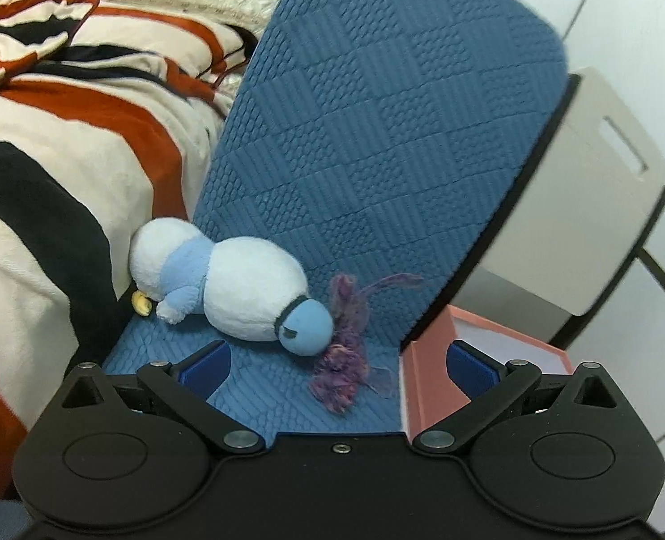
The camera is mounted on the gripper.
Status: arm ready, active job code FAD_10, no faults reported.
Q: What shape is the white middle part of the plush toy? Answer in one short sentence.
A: It is a rounded, egg-like shape.
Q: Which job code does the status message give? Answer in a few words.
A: Job code FAD_10
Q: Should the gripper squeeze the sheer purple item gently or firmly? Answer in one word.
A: Gently
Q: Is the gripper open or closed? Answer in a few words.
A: It is open.
Q: Verify: the blue quilted mat at 387,136 has smaller depth from the camera than the pink box at 427,382. Reply YES or NO.
A: YES
